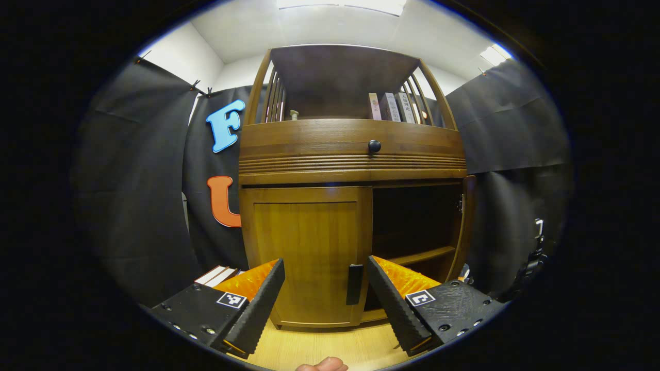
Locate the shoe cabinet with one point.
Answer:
(352, 154)

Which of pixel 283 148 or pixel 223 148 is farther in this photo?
pixel 223 148

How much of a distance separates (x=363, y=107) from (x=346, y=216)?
0.734 m

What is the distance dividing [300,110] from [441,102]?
2.177ft

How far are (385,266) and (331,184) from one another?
0.220 meters

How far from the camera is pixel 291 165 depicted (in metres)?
0.313

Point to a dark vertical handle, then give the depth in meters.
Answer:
(354, 284), 0.316 meters

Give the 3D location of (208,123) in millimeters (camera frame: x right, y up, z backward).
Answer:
(-742, 443, -738)

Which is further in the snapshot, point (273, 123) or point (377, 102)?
point (377, 102)

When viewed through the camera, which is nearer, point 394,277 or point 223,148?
point 394,277

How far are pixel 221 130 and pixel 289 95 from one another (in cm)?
44.6

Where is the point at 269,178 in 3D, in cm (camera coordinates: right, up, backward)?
(-11.5, 2.1, -30.4)

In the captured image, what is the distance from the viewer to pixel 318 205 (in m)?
0.316

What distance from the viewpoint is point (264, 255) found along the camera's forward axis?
12.12 inches

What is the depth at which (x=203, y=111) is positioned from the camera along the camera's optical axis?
2.362ft

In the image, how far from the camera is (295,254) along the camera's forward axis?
0.313 m

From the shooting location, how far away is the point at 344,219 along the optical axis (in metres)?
0.322

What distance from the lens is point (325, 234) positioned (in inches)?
12.54

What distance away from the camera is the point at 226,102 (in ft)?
2.564
